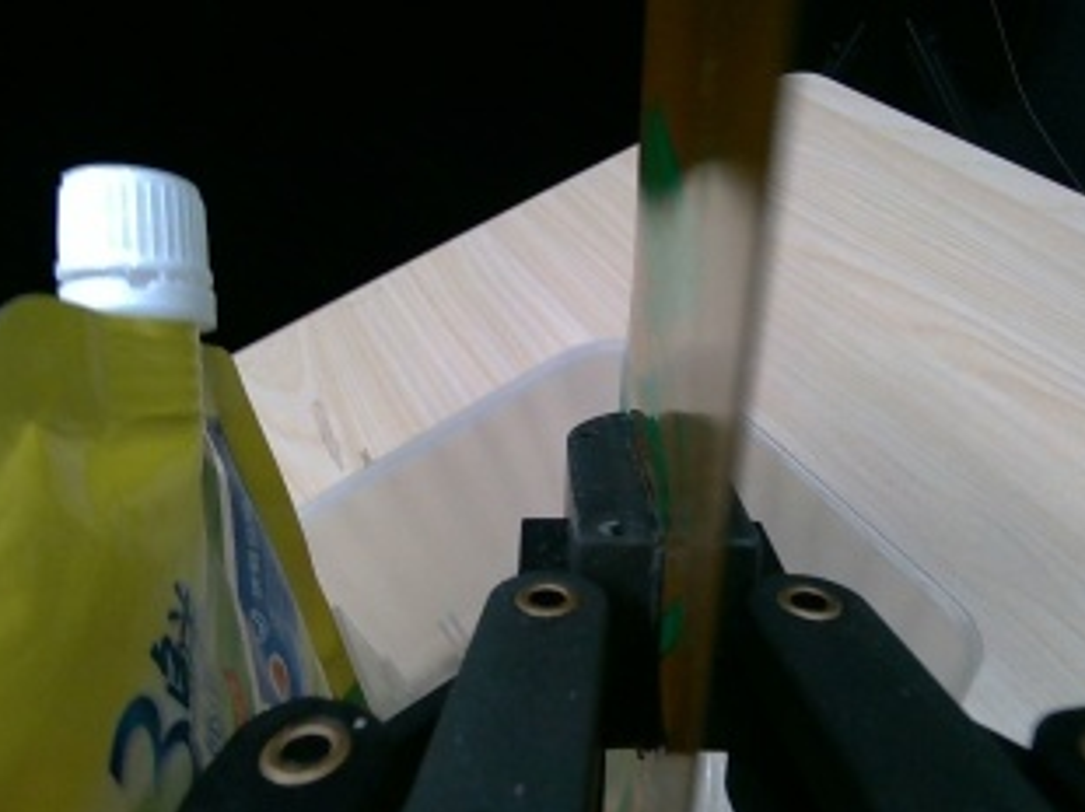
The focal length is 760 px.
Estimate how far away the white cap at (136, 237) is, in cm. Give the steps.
Physical size: about 2.1 cm
Edges: (133, 313), (140, 166)
Size in pixels = sqrt((140 - 133)^2 + (313 - 166)^2) = 147 px
Depth = focal length * physical size / size in pixels = 760 * 2.1 / 147 = 10.9 cm
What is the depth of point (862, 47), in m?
1.22
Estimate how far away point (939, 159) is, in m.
0.39
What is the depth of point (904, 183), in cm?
37.9
